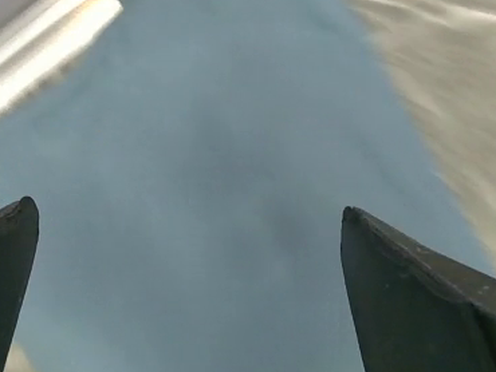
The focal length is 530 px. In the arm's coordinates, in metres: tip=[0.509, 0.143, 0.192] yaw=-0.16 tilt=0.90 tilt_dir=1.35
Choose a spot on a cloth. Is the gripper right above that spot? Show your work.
Cloth: at (193, 163)
Going straight down, the gripper lands at: (177, 189)
Gap right in the image ≈ 0.010 m
Gap up in the image ≈ 0.016 m
Image right, in the arm's axes = (cos(yaw), sin(yaw)) = (cos(-0.16), sin(-0.16)) = (0.987, -0.159)
Image up, in the arm's axes = (-sin(yaw), cos(yaw)) = (0.159, 0.987)
Move = gap right × image right + gap up × image up = 0.010 × (0.987, -0.159) + 0.016 × (0.159, 0.987) = (0.012, 0.014) m
New position = tip + move = (0.509, 0.143) + (0.012, 0.014) = (0.521, 0.157) m
Length of the move = √(0.012² + 0.014²) = 0.018 m
Lined up (within 0.02 m)? 0.018 < 0.02, so yes
